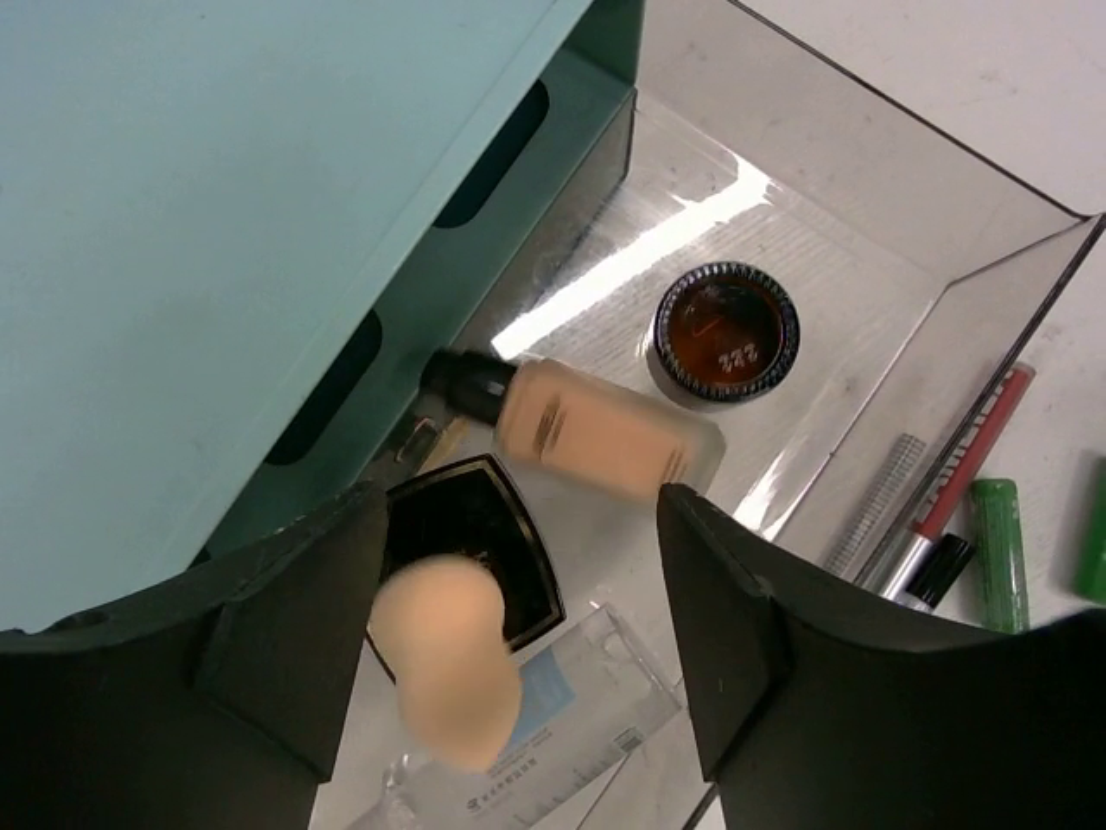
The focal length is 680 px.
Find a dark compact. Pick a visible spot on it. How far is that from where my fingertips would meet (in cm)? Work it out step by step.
Where the fingertips would meet: pixel (530, 498), depth ≈ 14.9 cm
Dark compact: pixel (728, 320), depth ≈ 21.6 cm
Ahead = object depth - fingertip depth = 21.6 - 14.9 = 6.7 cm
Right of the fingertips ≈ 6.0 cm
Down from the fingertips ≈ -4.9 cm
Distance = √(ahead² + right² + down²) = √(6.7² + 6.0² + (-4.9)²) = 10.2 cm
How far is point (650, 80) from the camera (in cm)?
34.5
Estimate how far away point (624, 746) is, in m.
0.20
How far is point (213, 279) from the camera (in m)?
0.18
